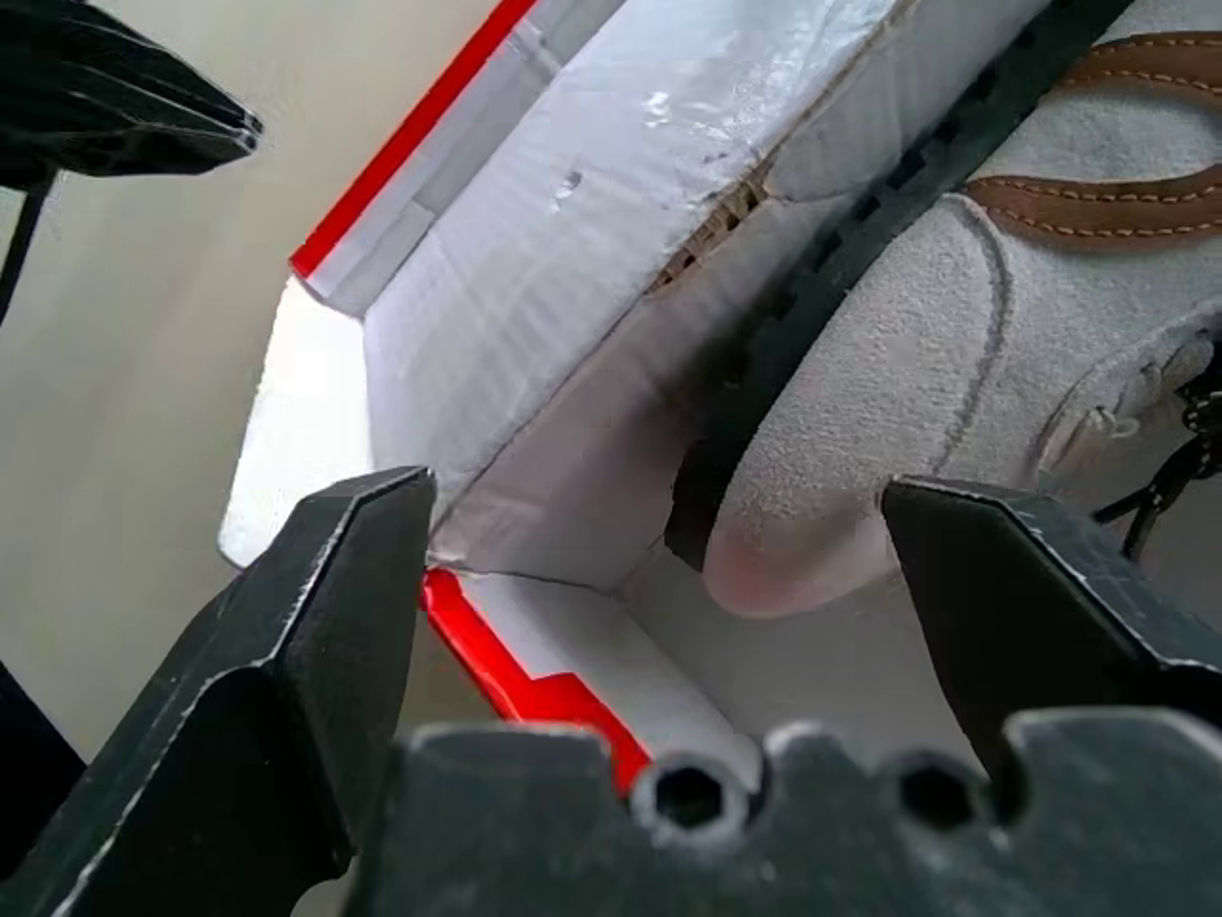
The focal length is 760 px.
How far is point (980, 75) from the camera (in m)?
0.12
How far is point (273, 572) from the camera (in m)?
0.07
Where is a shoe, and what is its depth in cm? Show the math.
Pixel: (1012, 339)
Opposite edges: (902, 234), (1108, 444)
Size in pixels = sqrt((1108 - 902)^2 + (444 - 234)^2) = 294 px
Actual size ≈ 4.3 cm
Distance from the camera = focal length * actual size / size in pixels = 760 * 4.3 / 294 = 11.1 cm
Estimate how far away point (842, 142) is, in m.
0.11
